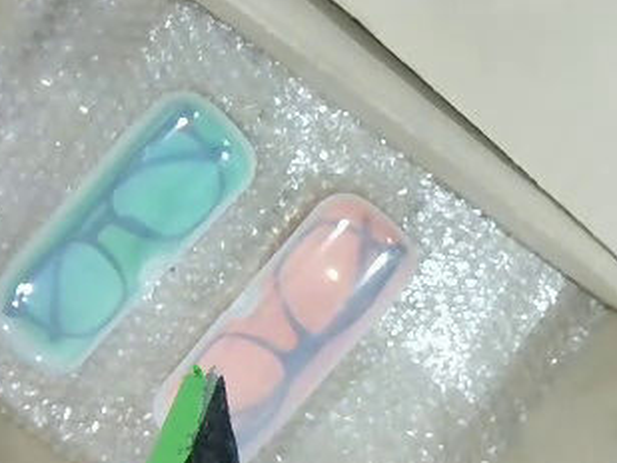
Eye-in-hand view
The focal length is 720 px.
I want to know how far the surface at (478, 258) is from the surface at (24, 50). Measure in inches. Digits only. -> 10.7
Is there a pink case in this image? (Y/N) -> Y
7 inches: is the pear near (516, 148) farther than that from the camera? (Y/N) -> Can't see any pear
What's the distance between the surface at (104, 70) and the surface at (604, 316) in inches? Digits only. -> 12.4
